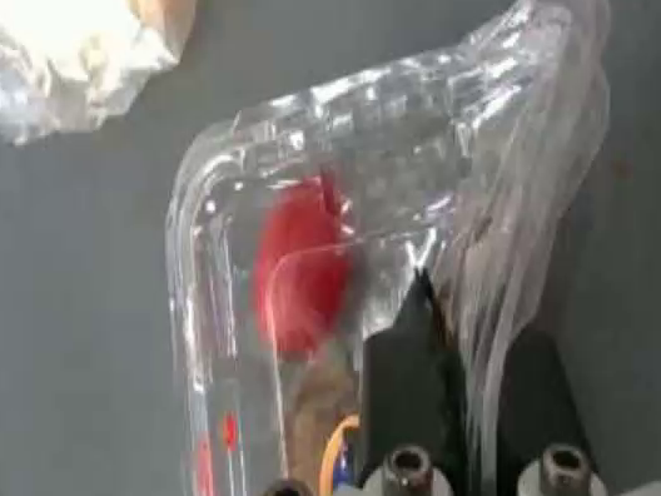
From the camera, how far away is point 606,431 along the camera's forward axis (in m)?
0.117

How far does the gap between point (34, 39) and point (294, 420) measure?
4.13 inches

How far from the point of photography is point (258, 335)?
0.517 ft

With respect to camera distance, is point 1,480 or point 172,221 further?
point 1,480

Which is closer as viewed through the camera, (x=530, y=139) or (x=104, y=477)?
(x=530, y=139)

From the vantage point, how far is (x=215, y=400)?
0.166 meters

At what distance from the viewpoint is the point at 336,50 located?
0.160 metres

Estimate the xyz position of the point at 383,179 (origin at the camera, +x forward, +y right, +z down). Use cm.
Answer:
(13.8, 1.2, -1.1)

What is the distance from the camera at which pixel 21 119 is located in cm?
20.2

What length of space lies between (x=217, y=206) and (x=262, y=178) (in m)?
0.018

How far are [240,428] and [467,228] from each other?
0.248 feet

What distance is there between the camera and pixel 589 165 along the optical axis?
12.3 centimetres

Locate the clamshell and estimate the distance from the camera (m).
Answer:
[343,184], 0.142 m

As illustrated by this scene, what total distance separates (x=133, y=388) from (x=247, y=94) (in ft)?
0.245

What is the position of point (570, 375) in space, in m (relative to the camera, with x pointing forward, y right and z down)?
(0.122, 0.050, 0.020)

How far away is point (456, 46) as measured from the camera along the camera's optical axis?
0.455 feet

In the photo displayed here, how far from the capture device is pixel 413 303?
0.421ft

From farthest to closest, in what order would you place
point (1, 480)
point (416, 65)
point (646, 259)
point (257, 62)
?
point (1, 480), point (257, 62), point (416, 65), point (646, 259)
